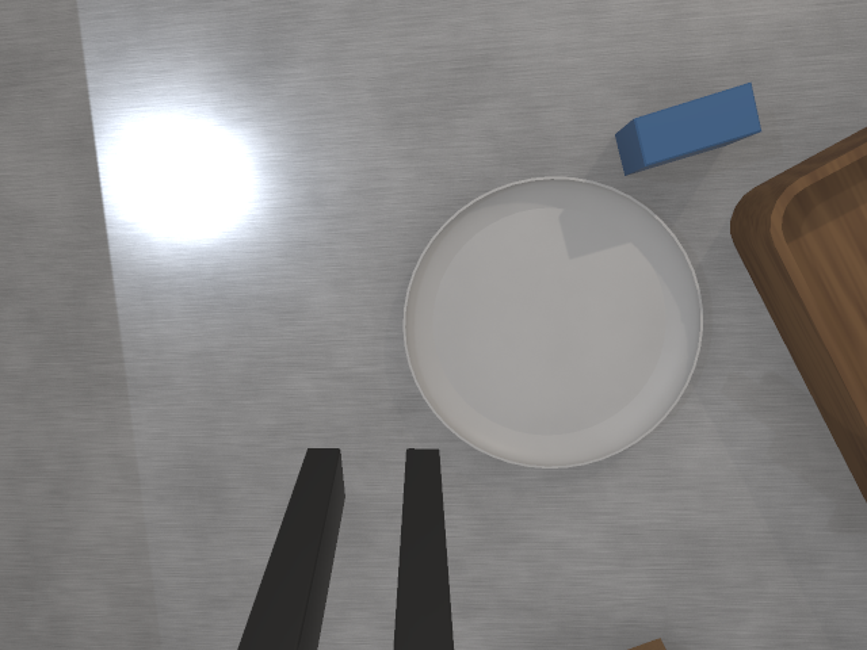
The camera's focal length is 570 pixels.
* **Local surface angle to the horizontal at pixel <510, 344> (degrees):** 0
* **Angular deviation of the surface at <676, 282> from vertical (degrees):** 60
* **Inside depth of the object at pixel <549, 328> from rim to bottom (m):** 0.01
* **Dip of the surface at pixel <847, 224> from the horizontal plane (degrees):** 0
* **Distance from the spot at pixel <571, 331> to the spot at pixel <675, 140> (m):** 0.11
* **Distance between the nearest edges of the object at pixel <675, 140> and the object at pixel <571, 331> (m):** 0.01
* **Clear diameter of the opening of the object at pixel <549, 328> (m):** 0.15
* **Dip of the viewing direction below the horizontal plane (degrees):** 80
